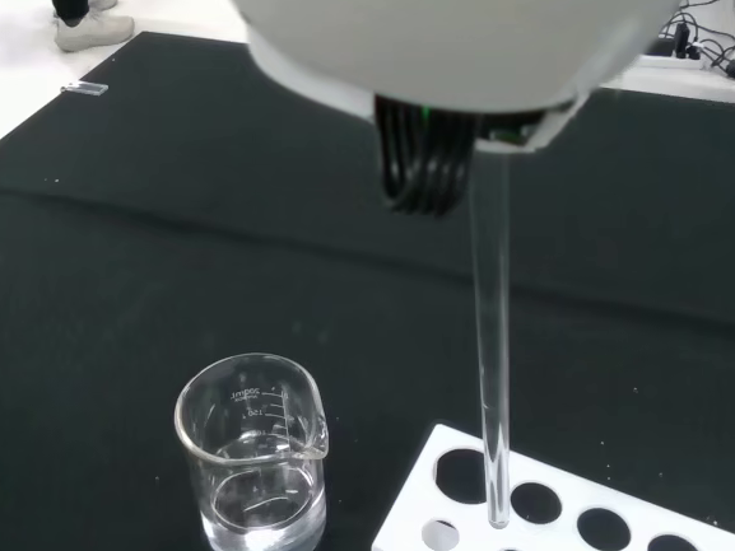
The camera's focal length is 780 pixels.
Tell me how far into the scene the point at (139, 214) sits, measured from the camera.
Approx. 64.7 cm

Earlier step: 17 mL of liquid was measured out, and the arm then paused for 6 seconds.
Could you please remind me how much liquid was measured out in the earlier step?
It was 17 mL.

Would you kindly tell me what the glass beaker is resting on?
The glass beaker is resting on a black surface.

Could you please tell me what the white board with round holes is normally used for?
It is normally used for holding test tubes upright.

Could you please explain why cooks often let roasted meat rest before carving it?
Resting helps the meat keep more of its juices when it is cut.

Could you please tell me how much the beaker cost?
I'm sorry, but the beaker's price can't be told from the photo.

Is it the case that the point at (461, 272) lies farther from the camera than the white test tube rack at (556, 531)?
Yep

